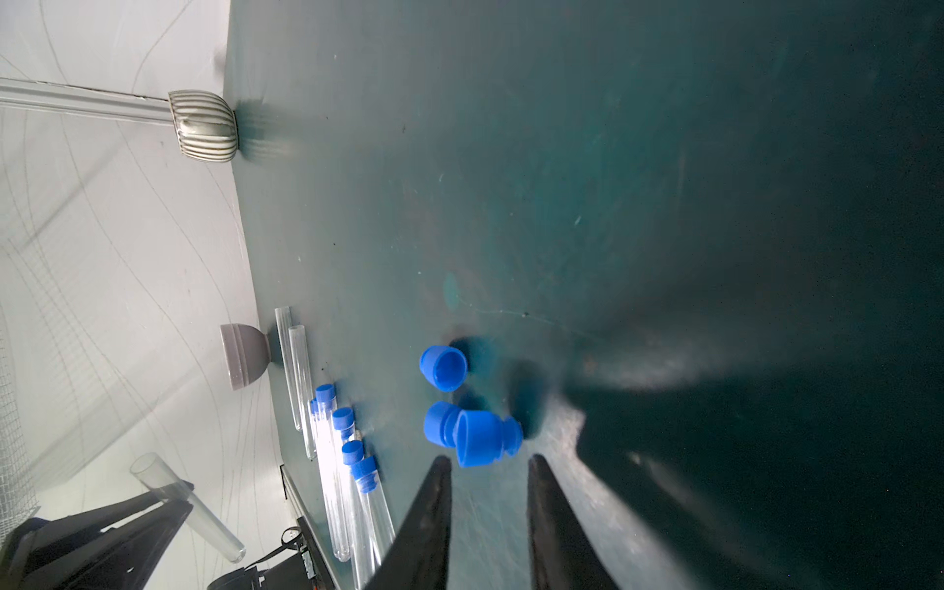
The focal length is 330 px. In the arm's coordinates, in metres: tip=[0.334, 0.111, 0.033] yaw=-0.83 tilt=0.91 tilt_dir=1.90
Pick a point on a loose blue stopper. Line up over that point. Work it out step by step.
Loose blue stopper: pixel (486, 439)
Where the gripper would land: (540, 443)
Offset right in the image ~ -0.007 m
Offset up in the image ~ 0.005 m
Image right, in the arm's axes = (cos(yaw), sin(yaw)) = (cos(-0.83), sin(-0.83)) = (0.675, -0.738)
Image up, in the arm's axes = (-sin(yaw), cos(yaw)) = (0.738, 0.675)
Move = offset right * image right + offset up * image up = -0.007 * (0.675, -0.738) + 0.005 * (0.738, 0.675) = (-0.001, 0.009) m
Target = tip + move = (0.334, 0.111) + (-0.001, 0.009) = (0.333, 0.120) m
Distance to move = sqrt((-0.001)**2 + 0.009**2) = 0.009 m
Lined up before moving (within 0.02 m)? 0.009 < 0.02, so yes
